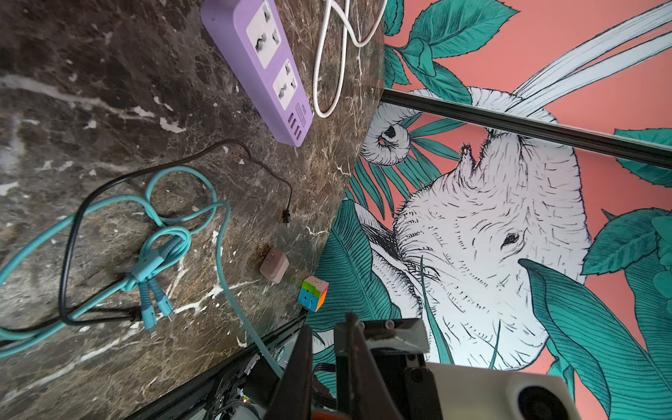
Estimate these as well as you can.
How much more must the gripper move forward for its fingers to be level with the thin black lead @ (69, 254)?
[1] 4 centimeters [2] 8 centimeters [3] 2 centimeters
[1] 4 centimeters
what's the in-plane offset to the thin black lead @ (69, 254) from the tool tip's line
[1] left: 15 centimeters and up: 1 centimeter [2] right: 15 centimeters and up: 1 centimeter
[1] left: 15 centimeters and up: 1 centimeter
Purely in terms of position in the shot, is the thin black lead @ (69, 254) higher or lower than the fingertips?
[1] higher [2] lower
[1] higher
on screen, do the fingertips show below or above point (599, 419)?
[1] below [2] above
[2] above
